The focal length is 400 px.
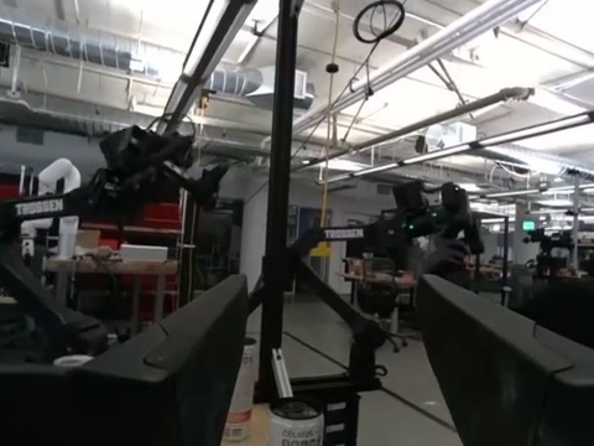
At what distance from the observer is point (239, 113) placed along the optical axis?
4.764 metres

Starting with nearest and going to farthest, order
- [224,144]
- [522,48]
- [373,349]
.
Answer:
[373,349] → [522,48] → [224,144]

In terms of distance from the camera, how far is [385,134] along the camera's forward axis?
15.079 feet

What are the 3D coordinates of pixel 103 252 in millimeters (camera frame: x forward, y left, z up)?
(2831, 1364, -206)

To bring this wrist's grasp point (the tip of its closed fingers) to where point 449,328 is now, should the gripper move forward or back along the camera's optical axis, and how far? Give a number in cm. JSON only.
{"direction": "back", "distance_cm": 2.2}

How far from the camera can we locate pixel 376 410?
9.683 ft

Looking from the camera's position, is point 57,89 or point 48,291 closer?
point 48,291

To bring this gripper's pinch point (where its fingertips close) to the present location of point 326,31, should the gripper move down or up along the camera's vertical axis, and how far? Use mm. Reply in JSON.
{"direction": "up", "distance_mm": 1485}

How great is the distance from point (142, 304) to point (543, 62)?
153.21 inches

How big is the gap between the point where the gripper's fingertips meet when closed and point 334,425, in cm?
86.3

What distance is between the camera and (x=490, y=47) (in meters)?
3.096

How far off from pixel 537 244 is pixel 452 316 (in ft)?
15.719

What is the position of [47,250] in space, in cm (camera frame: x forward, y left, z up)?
(263.0, 163.4, -18.3)

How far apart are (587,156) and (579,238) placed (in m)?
1.138

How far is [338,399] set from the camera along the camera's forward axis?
87.1 centimetres

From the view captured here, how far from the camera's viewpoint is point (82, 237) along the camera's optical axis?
287.4 centimetres

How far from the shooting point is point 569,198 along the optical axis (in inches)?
173.01

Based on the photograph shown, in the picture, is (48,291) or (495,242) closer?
(48,291)

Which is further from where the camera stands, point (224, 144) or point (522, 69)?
point (224, 144)

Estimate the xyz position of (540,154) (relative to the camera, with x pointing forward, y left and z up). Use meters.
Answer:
(4.589, -2.827, 0.798)

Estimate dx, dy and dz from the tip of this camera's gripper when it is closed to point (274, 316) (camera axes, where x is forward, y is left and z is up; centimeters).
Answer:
(70.7, 5.8, -17.0)

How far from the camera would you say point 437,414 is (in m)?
2.927

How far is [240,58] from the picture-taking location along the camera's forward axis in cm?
365.3

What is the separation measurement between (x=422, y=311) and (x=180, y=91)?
12.932 ft

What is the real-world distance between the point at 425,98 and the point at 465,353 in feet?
14.117

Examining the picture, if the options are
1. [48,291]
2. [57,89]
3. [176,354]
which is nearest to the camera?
[176,354]

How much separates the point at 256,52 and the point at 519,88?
2.246 m
